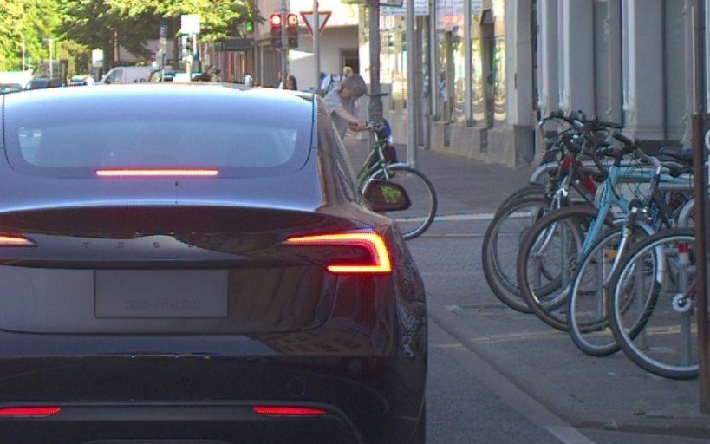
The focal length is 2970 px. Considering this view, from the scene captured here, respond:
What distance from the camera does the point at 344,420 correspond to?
31.5 feet

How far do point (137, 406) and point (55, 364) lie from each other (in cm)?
29

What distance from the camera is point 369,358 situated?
377 inches

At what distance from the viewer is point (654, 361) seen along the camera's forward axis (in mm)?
14640

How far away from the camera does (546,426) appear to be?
12766 mm

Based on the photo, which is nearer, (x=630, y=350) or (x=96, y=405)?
(x=96, y=405)

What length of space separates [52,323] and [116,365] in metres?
0.31

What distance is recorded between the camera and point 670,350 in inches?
608

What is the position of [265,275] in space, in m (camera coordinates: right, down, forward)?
(-0.28, 0.17, 9.50)

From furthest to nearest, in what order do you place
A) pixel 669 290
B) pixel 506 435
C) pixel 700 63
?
pixel 700 63, pixel 669 290, pixel 506 435

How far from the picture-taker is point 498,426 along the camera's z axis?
501 inches

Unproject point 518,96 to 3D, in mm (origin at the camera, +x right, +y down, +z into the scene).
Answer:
(2900, -2205, 52948)

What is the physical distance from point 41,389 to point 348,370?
0.99 metres

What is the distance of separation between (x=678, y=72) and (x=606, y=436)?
24.4m

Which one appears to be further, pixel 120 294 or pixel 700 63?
pixel 700 63

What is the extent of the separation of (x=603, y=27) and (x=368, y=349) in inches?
1268

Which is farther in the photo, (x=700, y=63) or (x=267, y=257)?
(x=700, y=63)

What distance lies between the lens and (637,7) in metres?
39.3

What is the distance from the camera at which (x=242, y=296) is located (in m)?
9.56

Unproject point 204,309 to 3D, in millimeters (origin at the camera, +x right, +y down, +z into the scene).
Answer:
(-482, 277, 9496)

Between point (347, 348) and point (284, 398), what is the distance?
0.27 metres

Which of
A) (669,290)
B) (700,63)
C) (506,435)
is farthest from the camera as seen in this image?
(700,63)

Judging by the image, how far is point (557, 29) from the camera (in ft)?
155
